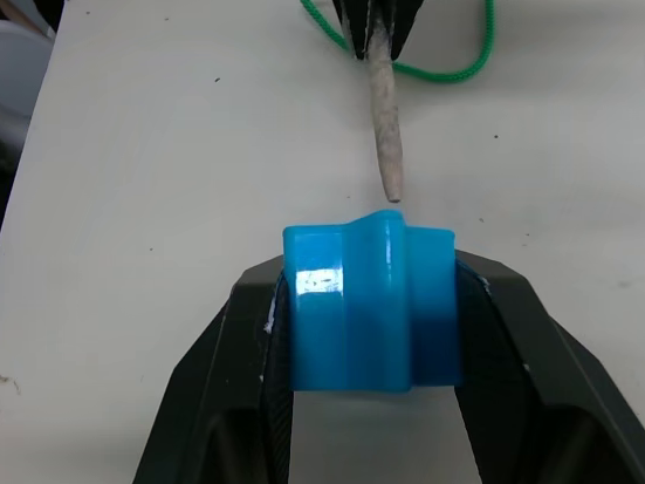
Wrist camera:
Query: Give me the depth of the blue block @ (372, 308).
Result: 7.6 centimetres
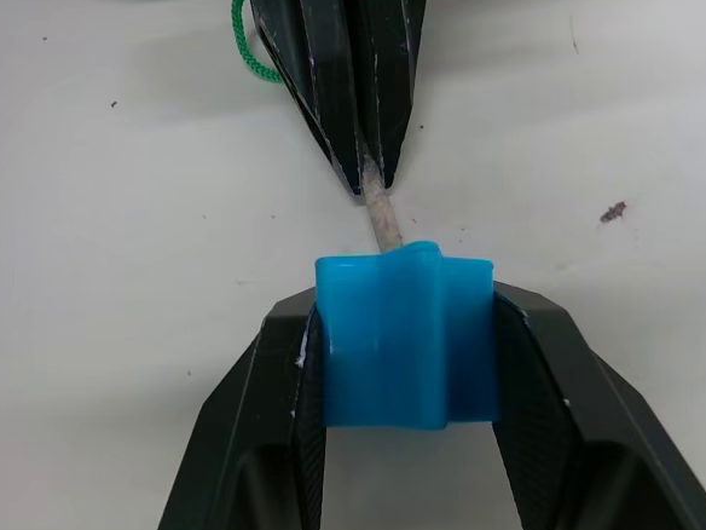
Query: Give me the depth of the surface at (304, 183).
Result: 11.1 centimetres
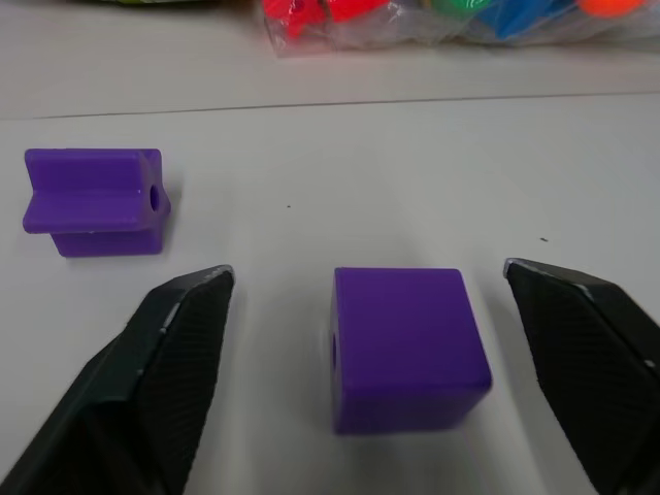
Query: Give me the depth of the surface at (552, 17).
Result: 22.9 centimetres
